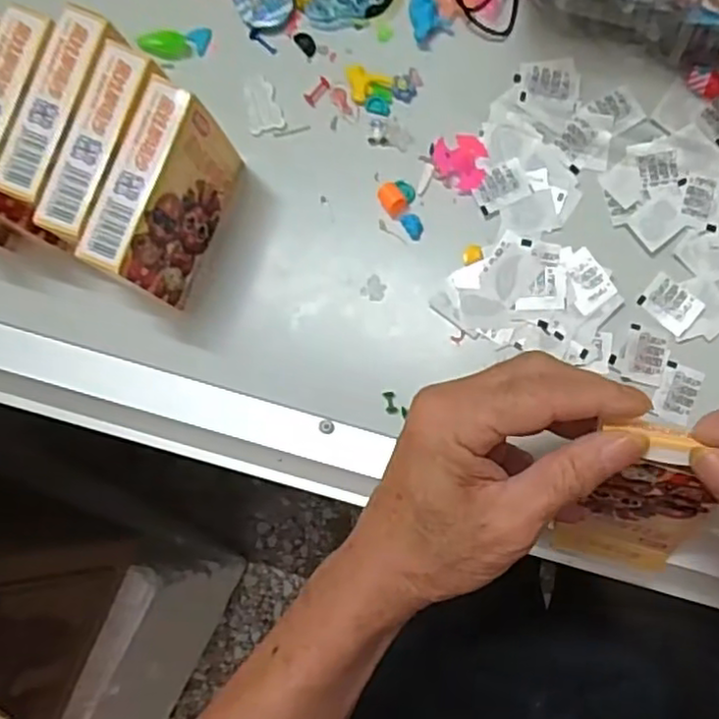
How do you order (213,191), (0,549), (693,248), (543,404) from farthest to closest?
(0,549) → (213,191) → (693,248) → (543,404)

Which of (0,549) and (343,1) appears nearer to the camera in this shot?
(343,1)

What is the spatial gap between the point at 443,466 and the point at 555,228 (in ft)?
0.62

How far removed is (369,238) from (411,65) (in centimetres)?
10.0

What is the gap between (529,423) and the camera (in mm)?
260

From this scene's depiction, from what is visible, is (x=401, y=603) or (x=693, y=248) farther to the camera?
(x=693, y=248)

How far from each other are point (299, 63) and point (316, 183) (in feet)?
0.22

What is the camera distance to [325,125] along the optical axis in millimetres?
431

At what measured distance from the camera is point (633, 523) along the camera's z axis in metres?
0.32

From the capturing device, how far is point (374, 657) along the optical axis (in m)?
0.30

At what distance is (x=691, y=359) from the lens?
361 millimetres

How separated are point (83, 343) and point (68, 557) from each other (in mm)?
350

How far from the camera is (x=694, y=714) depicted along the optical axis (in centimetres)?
38.4

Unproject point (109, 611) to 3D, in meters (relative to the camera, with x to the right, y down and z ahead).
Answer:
(-0.261, 0.282, 0.793)

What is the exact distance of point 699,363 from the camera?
359 millimetres

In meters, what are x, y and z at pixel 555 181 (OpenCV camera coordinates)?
(0.114, -0.098, 0.397)

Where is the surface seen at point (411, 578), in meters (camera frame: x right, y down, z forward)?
(0.022, 0.091, 0.275)

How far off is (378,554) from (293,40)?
0.994 ft

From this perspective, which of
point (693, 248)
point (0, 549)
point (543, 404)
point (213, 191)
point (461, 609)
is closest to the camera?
point (543, 404)

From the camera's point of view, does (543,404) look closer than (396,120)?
Yes

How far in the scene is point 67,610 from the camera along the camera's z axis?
2.360ft

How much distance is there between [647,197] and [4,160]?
1.032 feet

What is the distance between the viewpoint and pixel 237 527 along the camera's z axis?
106.0 centimetres
